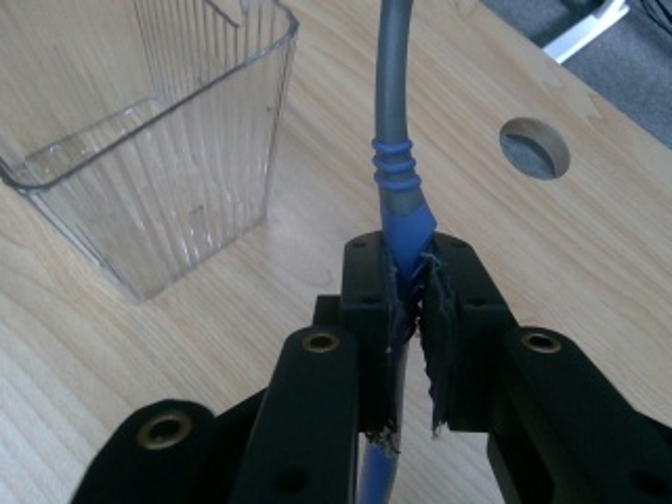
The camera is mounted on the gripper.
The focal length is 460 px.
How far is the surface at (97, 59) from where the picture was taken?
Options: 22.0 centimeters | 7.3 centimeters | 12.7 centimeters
22.0 centimeters
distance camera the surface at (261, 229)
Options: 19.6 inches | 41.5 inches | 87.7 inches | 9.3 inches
9.3 inches
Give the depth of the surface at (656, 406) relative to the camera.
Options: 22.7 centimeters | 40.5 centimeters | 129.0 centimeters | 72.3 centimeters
22.7 centimeters
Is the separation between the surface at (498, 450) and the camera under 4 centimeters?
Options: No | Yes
No
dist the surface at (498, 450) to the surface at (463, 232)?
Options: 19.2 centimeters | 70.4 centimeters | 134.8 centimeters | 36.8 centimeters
19.2 centimeters
